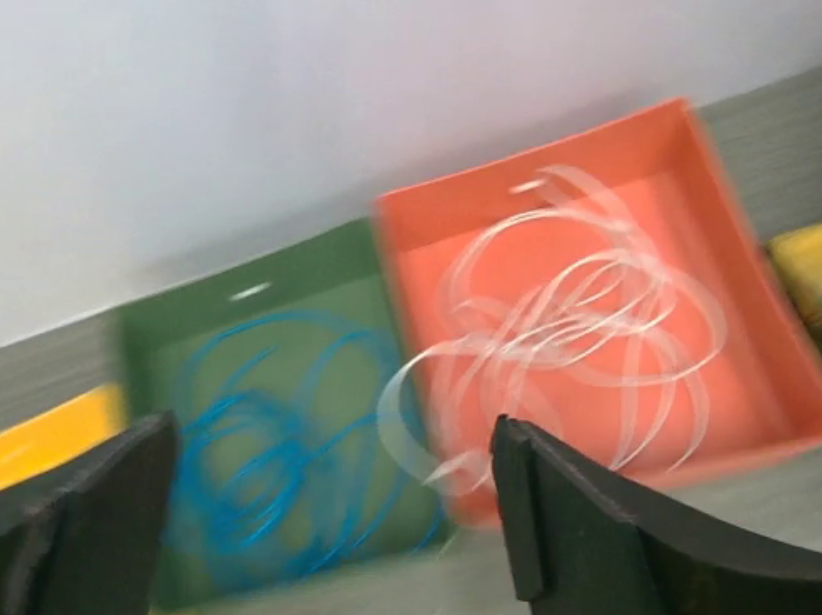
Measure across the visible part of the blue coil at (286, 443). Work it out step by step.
Real span ≈ 17.7 cm
Opposite edges: (286, 312), (286, 580)
Apparent span = 580 - 312 = 268 px
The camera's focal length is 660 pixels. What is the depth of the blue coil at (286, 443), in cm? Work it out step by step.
Distance = focal length × real span / apparent span = 660 × 17.7 / 268 = 43.6 cm
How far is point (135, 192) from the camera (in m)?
0.389
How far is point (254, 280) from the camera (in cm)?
41.8
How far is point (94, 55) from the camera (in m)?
0.299
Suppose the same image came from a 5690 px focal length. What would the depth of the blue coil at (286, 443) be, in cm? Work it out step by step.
Distance = focal length × real span / apparent span = 5690 × 17.7 / 268 = 375.8 cm
